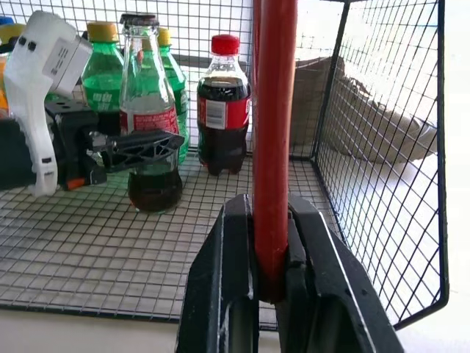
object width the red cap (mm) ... 28
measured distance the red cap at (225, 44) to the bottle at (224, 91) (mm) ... 47
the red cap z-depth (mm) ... 298
